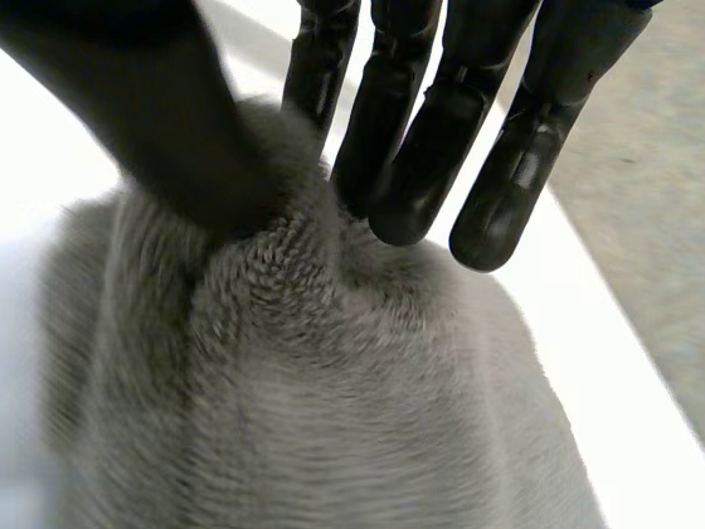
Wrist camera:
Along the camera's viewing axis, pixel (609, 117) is 675 millimeters out.
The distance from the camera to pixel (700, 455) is 540 millimeters.
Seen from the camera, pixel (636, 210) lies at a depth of 637 millimeters.
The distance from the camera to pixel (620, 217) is 649 millimeters.
